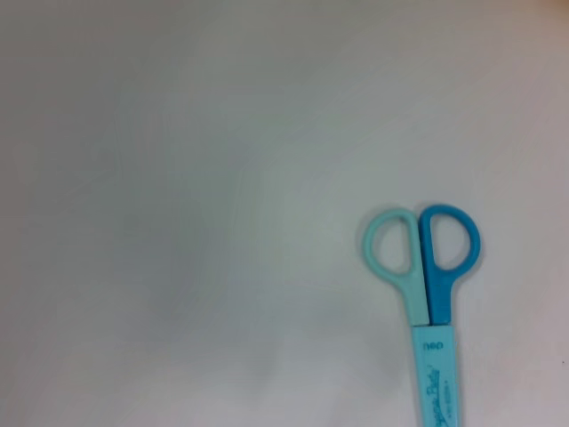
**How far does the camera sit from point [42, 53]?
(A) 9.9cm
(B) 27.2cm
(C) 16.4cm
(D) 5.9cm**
B

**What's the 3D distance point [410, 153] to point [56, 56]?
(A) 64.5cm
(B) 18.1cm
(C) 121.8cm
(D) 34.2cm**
B

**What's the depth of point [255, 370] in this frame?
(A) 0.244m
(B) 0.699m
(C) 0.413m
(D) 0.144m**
A

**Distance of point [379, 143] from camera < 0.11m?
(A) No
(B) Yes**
A

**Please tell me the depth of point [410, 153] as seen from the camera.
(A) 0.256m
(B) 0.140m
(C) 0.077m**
A

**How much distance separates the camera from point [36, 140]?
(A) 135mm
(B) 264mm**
B

